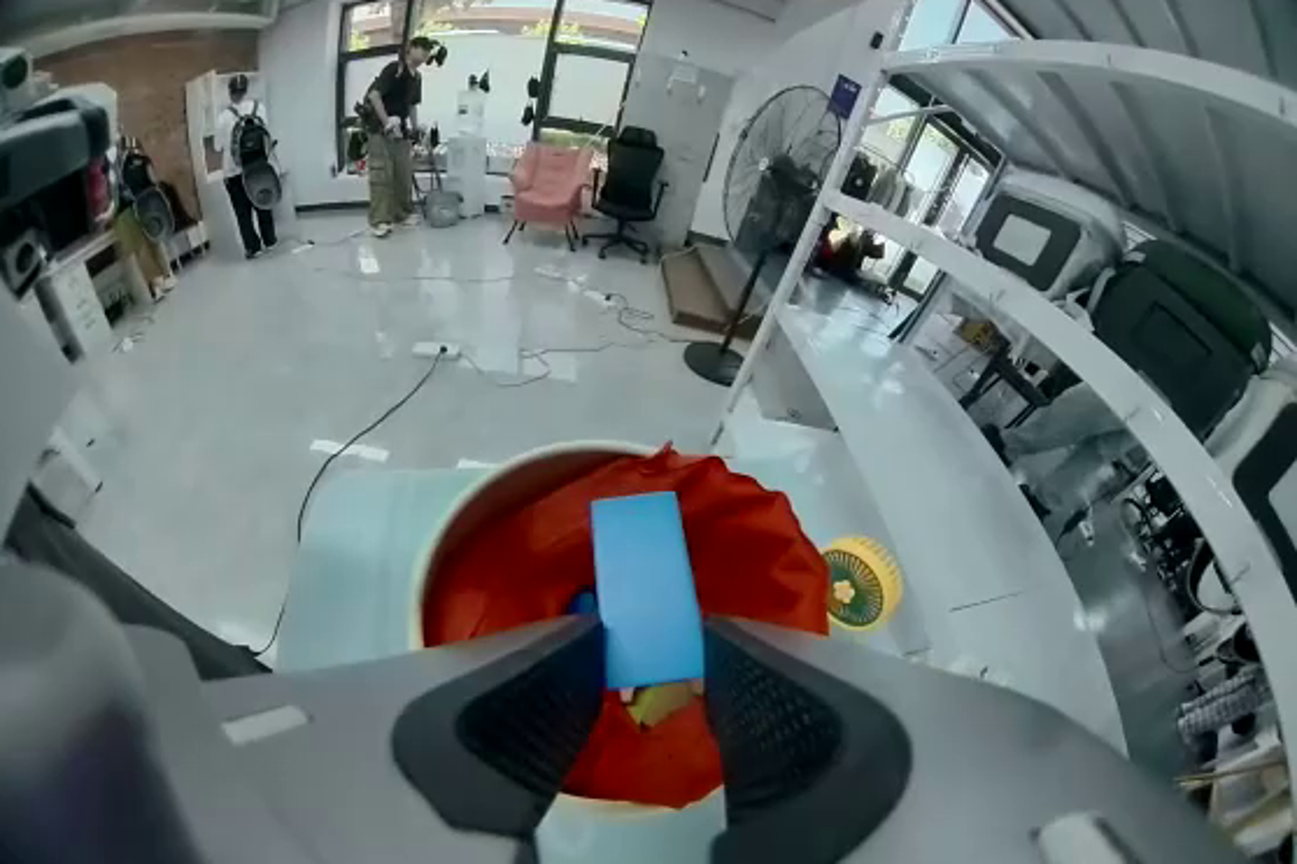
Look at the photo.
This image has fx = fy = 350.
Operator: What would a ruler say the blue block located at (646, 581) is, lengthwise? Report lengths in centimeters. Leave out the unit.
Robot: 6.5
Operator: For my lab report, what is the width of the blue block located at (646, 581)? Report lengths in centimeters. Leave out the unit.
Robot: 3.3
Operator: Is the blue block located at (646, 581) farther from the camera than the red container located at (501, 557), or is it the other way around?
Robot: red container
